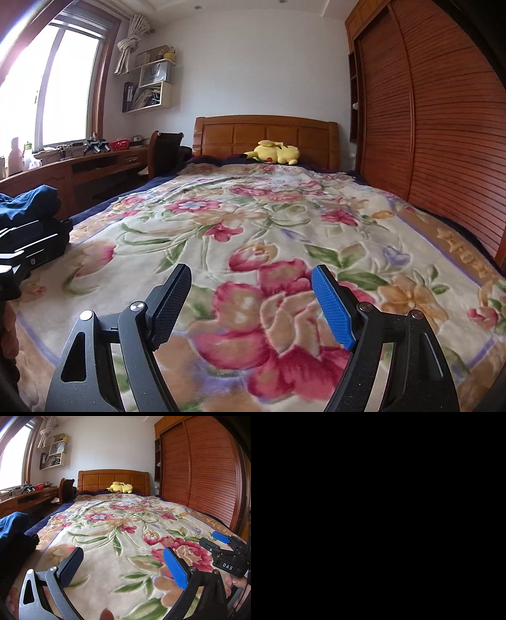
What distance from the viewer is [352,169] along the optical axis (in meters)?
1.768

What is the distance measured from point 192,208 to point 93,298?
46.9 centimetres

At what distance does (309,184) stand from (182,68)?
188.1 cm

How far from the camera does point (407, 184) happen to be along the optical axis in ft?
2.600

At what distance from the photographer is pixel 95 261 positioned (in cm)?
31.2

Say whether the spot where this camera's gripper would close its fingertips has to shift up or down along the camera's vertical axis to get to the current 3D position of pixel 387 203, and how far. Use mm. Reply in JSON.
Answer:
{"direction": "up", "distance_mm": 84}

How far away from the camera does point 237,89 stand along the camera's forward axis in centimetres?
166.7

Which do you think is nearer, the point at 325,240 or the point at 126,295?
the point at 126,295

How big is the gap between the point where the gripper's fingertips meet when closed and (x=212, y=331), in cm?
15.0

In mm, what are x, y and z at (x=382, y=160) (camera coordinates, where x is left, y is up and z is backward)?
(-876, 370, -1067)

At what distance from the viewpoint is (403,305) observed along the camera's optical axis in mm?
221

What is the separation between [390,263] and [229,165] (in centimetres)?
135.1

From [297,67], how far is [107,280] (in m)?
2.164

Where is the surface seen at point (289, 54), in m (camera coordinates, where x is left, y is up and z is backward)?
(-0.378, 1.651, -1.474)

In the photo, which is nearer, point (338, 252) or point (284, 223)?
point (338, 252)

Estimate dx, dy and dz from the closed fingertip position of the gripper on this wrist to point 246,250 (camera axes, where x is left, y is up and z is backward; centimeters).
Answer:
(1.4, -3.8, -28.7)

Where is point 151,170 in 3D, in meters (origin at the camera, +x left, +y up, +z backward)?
(0.690, 0.306, -1.186)

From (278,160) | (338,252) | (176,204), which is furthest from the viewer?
(278,160)

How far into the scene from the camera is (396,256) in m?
0.363

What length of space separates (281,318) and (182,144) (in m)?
2.031

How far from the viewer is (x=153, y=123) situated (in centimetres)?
184.2

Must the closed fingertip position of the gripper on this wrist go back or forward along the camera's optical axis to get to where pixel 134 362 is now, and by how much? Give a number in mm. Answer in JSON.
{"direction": "back", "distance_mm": 87}

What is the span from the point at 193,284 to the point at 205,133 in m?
1.761

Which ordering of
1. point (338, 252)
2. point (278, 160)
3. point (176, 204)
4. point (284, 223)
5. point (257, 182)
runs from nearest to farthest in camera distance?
1. point (338, 252)
2. point (284, 223)
3. point (176, 204)
4. point (257, 182)
5. point (278, 160)

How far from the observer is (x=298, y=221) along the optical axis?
22.52 inches

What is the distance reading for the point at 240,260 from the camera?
37.8 centimetres
